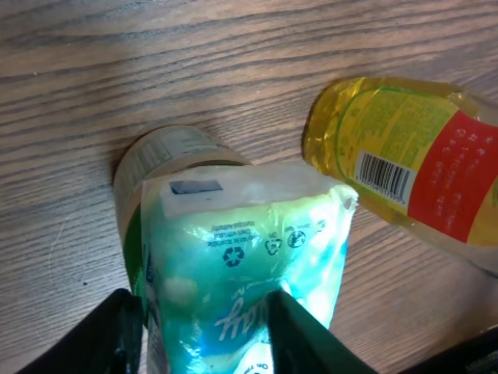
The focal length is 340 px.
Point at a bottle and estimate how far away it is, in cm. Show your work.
Position in the image: (410, 138)
Edges: (408, 231), (467, 91)
Apparent size = √((467 − 408)² + (231 − 91)²) = 152 px
True size ≈ 6.0 cm
Distance from the camera = focal length × true size / apparent size = 340 × 6.0 / 152 = 13.4 cm
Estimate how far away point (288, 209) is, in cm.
8.3
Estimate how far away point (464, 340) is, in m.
0.363
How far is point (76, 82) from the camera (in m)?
0.151
